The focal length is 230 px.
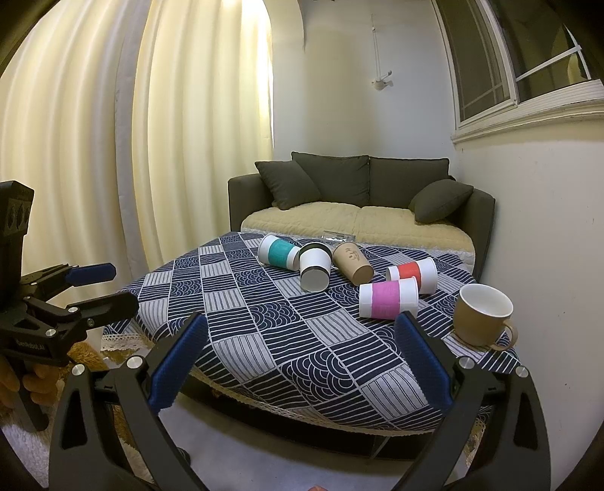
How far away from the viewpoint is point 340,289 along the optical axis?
1.504ft

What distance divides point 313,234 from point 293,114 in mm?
1117

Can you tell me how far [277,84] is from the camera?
1.53 meters

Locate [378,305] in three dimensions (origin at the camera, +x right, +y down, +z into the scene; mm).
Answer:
(119, 82, 330)

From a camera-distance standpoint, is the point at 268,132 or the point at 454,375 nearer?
the point at 454,375

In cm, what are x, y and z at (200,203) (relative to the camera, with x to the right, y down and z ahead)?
(-56.5, -27.1, 122.5)

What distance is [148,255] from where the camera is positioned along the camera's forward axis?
0.91m

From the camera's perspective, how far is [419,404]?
0.21 meters

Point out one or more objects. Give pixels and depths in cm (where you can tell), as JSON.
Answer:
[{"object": "red-sleeved cup", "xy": [413, 275]}, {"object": "plain brown cup", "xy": [353, 262], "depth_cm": 45.6}, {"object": "black-banded white cup", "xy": [315, 267], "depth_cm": 42.9}, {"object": "brown mug", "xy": [481, 315], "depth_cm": 23.4}, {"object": "pink-sleeved cup", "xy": [389, 300], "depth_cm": 32.4}, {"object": "dark sofa", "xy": [362, 192], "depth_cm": 144.0}]

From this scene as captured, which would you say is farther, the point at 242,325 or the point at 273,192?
the point at 273,192

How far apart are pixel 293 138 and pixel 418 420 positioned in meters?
1.81

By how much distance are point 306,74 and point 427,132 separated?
1000 mm

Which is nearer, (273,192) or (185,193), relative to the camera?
(185,193)

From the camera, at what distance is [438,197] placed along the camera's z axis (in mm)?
951

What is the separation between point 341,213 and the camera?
1.22m

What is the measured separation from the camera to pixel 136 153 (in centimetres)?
74.6

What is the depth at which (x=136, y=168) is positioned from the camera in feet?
2.52

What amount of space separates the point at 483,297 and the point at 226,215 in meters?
1.43
